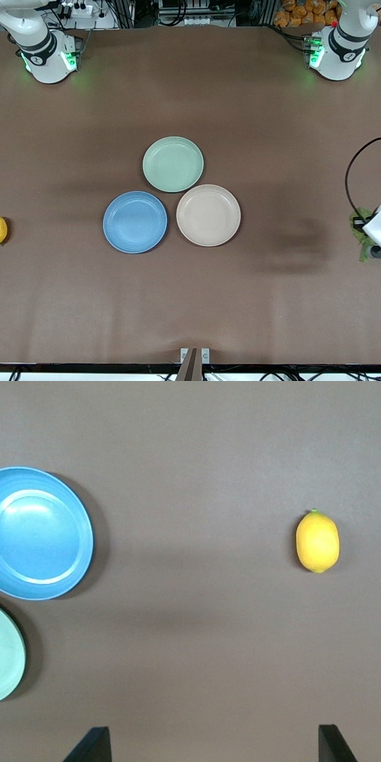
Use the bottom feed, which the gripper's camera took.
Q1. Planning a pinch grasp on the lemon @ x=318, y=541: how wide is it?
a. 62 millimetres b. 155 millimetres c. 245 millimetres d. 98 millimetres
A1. a

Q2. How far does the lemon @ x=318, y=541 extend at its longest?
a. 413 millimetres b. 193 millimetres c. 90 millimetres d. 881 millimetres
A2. c

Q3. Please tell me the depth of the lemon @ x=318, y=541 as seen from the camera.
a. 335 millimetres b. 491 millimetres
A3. b

